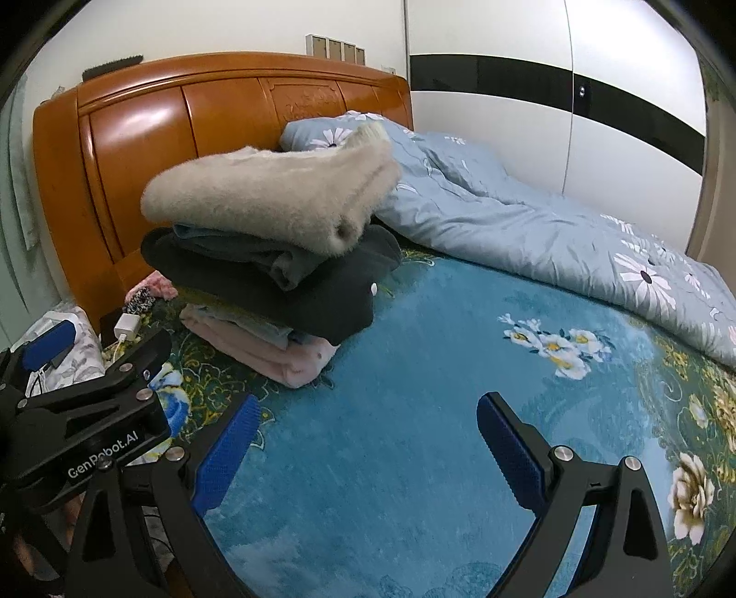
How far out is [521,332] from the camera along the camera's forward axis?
17.11 inches

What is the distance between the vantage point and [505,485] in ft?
0.777

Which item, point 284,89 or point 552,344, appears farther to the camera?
point 284,89

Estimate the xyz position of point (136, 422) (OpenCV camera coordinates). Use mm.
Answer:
(-85, 40, 73)

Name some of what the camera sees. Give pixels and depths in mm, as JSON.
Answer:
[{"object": "blue floral plush blanket", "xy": [415, 331], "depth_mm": 445}, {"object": "rumpled pale-blue daisy-print quilt", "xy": [528, 230], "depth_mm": 623}]

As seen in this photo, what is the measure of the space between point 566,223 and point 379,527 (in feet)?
2.915

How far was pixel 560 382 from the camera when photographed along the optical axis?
34.2 centimetres

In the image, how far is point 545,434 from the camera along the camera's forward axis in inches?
11.00

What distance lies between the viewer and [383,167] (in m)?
0.276

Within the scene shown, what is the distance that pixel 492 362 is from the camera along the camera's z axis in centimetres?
38.7

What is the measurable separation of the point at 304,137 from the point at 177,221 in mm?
534

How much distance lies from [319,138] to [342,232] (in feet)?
1.917

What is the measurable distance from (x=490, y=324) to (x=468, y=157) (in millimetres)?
901

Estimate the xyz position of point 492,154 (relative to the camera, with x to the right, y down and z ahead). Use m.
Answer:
(0.689, -0.877, 1.233)

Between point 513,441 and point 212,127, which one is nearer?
point 513,441

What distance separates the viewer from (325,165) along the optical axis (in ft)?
0.884

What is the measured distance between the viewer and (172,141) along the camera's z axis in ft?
1.511

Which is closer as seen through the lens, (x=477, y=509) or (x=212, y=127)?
(x=477, y=509)
